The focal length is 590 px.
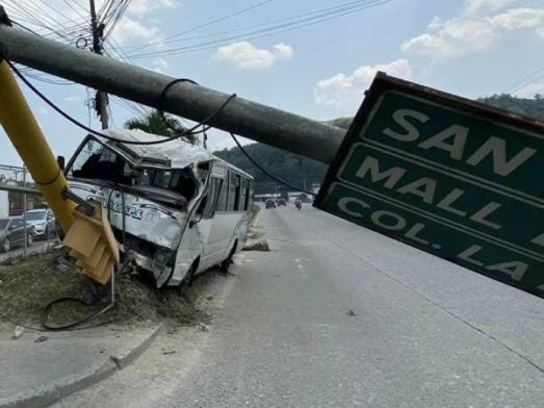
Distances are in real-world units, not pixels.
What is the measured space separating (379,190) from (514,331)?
18.3 ft

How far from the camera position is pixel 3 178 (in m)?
14.8

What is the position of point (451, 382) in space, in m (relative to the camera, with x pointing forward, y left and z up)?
(5.40, -1.67, -1.66)

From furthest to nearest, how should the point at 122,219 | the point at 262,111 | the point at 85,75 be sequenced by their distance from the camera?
the point at 122,219 → the point at 85,75 → the point at 262,111

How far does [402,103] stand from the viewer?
224cm

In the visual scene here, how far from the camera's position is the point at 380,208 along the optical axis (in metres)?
2.70

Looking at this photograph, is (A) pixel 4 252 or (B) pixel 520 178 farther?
(A) pixel 4 252

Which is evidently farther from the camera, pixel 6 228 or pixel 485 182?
pixel 6 228

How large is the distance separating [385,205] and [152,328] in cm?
563

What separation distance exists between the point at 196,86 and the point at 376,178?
4.66 feet

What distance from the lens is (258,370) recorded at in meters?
6.10

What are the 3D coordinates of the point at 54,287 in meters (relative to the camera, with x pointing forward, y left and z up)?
(8.56, 3.12, -1.20)

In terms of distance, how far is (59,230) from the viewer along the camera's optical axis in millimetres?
8804

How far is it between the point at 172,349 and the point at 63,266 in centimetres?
305

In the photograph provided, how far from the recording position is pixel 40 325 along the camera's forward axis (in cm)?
762

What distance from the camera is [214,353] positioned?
6900mm

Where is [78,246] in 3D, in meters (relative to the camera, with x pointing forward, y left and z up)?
(7.27, 2.36, -0.51)

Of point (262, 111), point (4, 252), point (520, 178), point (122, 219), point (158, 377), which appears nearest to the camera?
point (520, 178)

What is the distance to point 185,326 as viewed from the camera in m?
8.34

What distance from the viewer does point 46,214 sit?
2507 centimetres

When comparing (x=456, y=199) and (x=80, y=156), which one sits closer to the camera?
(x=456, y=199)

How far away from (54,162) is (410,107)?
18.3 ft

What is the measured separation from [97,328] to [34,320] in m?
0.91
